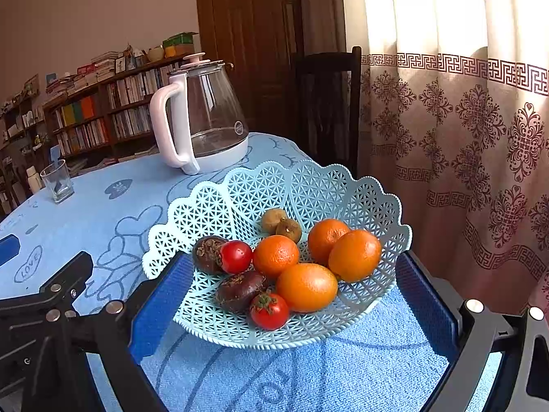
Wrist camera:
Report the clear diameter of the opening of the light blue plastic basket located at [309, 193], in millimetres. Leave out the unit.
204
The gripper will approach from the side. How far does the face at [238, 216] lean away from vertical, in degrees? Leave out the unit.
47
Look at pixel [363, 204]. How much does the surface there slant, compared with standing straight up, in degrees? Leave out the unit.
36
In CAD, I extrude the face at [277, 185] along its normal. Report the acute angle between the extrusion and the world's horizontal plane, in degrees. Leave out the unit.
36
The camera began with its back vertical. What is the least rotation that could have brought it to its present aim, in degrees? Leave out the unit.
33
